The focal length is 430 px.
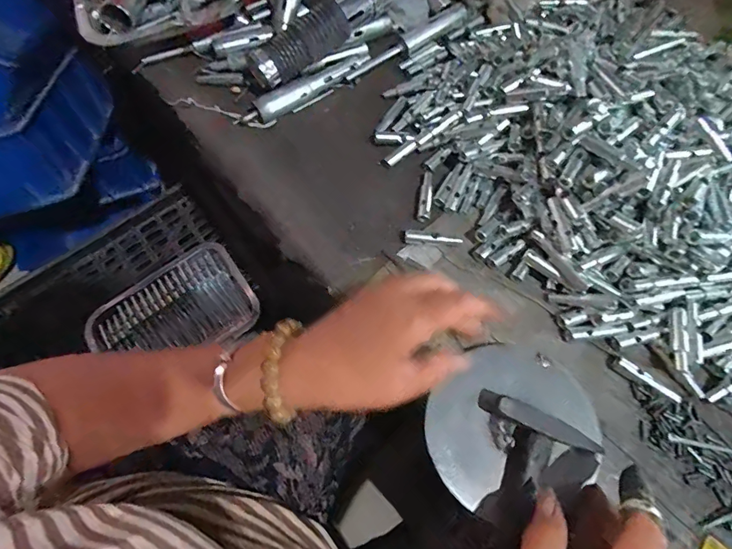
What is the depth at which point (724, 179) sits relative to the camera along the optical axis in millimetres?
355

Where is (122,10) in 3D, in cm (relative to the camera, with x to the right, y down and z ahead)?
(-23.1, -25.1, 40.9)

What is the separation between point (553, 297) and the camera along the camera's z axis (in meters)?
0.364

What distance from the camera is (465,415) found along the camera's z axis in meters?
0.321

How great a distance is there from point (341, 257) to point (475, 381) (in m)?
0.159

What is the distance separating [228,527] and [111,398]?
146 mm

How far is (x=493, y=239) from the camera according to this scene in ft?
1.246

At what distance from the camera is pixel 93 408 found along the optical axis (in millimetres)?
303

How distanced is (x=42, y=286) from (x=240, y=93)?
560 mm

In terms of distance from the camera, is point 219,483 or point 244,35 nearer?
point 219,483

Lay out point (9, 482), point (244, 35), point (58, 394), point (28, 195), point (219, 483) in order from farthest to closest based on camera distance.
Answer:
point (28, 195) → point (244, 35) → point (219, 483) → point (58, 394) → point (9, 482)

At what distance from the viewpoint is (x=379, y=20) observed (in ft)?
1.543

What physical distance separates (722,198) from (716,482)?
0.717 feet

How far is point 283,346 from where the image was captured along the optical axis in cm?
30.0

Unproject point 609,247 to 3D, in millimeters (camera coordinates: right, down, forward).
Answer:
(200, -22, 353)

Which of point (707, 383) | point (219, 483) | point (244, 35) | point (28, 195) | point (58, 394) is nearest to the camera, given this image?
point (58, 394)

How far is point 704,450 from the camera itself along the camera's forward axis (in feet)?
1.045

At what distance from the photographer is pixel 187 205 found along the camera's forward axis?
0.803 m

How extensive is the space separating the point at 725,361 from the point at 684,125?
0.668ft

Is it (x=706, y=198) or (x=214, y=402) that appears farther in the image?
(x=706, y=198)

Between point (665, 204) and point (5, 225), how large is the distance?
4.087 feet

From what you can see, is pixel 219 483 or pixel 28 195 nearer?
pixel 219 483

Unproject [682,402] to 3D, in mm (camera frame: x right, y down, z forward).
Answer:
(245, 99, 333)
